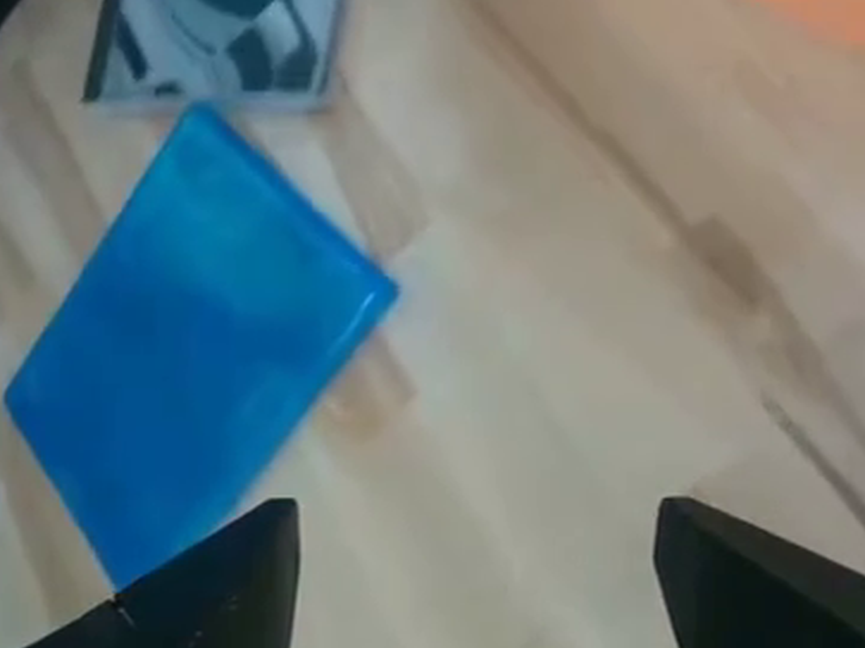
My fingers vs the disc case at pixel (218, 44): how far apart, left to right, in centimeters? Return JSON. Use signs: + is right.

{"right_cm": -10}

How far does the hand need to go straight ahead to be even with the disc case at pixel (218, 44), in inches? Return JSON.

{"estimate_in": 11}

